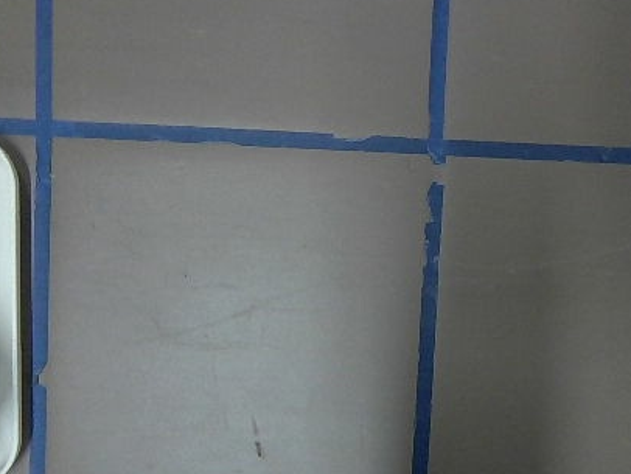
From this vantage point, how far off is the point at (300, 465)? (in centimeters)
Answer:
It's 45.8 cm away.
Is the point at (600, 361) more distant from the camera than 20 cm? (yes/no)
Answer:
Yes
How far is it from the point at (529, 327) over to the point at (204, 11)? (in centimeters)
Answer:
That's roughly 27.9 cm.
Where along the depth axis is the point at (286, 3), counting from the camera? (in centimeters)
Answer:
44.7 cm, roughly.
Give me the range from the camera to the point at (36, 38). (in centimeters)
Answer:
Somewhere near 46.1 cm.
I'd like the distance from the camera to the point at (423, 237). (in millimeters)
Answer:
About 445 mm.
